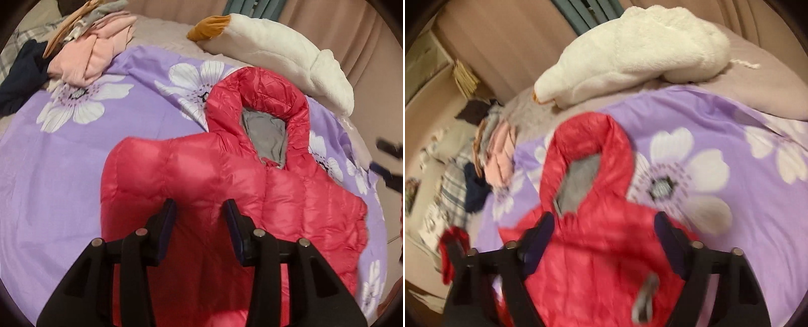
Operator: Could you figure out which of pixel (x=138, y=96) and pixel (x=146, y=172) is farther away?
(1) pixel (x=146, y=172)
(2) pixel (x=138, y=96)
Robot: (2) pixel (x=138, y=96)
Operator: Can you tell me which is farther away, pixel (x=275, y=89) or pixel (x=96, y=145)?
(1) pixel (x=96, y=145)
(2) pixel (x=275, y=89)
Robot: (2) pixel (x=275, y=89)
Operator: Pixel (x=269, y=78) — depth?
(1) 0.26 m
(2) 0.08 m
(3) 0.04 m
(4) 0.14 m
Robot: (1) 0.26 m
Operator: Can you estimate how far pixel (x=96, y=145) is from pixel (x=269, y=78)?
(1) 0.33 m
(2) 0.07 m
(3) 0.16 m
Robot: (1) 0.33 m
